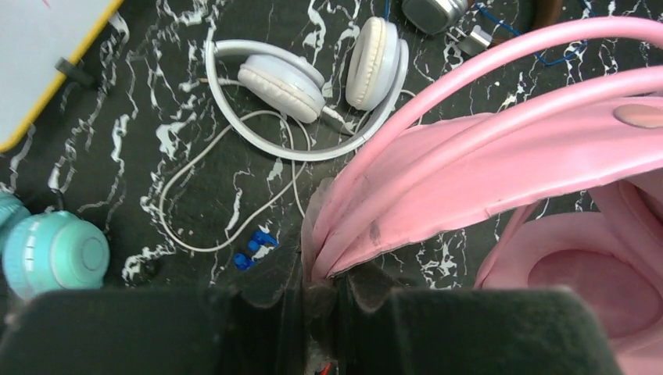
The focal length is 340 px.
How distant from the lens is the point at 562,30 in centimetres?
8.9

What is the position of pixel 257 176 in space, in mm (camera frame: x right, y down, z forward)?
(-77, -17, 387)

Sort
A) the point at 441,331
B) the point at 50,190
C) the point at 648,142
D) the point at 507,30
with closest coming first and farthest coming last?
the point at 441,331 < the point at 648,142 < the point at 50,190 < the point at 507,30

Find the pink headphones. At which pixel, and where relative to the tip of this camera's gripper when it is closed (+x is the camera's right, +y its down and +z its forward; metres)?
[500, 148], offset (0.051, -0.029, -0.056)

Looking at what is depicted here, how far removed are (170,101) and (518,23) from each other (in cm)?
42.9

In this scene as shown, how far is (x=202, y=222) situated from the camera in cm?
38.1

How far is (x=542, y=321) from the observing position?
0.105 ft

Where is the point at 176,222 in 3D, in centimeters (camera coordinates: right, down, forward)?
(-16.8, 3.5, 37.9)

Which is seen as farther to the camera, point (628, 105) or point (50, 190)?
point (50, 190)

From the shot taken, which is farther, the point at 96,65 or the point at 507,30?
the point at 507,30

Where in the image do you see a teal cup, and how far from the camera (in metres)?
(55, 253), 0.299 metres

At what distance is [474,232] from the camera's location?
410 mm

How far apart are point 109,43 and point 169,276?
0.881 ft

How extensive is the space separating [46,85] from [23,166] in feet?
0.314

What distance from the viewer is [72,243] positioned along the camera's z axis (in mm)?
309

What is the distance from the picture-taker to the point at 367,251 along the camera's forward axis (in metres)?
0.093

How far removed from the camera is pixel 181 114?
1.243 ft

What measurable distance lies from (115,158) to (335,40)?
0.284 m

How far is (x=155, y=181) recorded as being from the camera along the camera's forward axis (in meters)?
0.376
